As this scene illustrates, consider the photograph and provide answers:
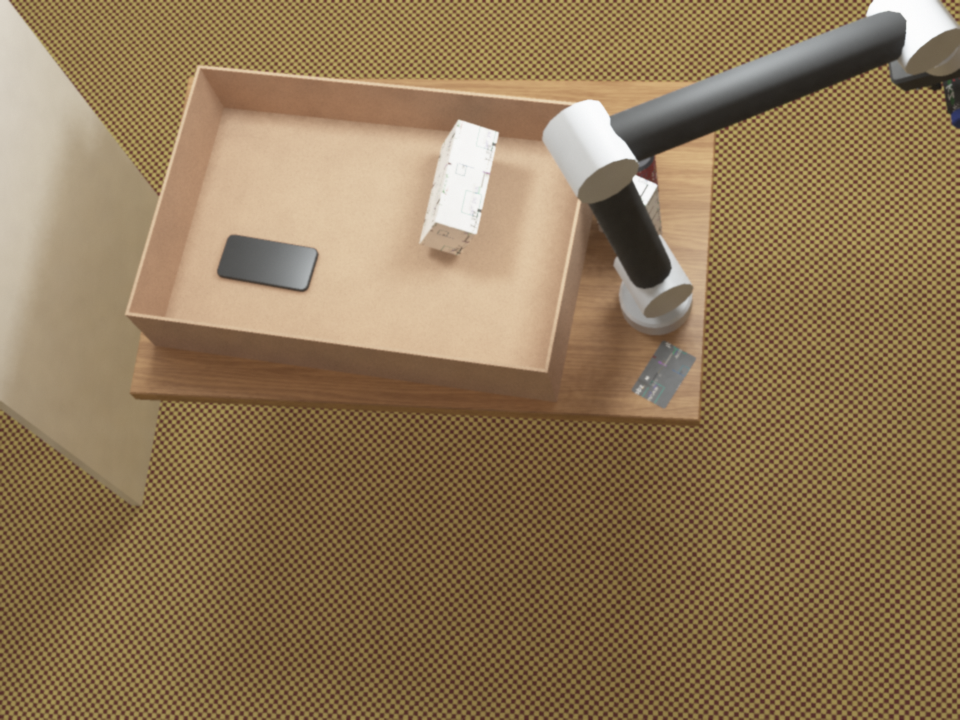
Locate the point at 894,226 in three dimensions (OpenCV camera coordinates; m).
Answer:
(0.755, -0.243, 2.837)

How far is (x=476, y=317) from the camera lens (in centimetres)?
220.9

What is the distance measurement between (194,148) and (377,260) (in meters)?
0.325

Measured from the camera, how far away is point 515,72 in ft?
10.082

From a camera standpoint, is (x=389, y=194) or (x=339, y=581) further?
(x=339, y=581)

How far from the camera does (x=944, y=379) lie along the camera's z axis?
272.2 cm

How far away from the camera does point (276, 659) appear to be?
272.9cm

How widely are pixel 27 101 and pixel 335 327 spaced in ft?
1.984

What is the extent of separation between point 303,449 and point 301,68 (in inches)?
31.89

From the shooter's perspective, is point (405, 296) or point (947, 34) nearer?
point (947, 34)

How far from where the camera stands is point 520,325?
2.194 m

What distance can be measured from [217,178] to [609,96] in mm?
602

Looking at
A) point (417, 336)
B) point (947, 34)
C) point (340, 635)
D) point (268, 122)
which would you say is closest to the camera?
point (947, 34)

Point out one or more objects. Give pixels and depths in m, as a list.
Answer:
- phone [268, 263]: 2.281 m
- card [663, 374]: 2.139 m

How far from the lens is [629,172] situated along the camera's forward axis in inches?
67.15

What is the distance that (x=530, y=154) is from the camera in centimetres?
228.8

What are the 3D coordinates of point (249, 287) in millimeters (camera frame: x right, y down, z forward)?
(-338, -106, 2281)

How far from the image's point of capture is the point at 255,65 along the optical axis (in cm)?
317.2
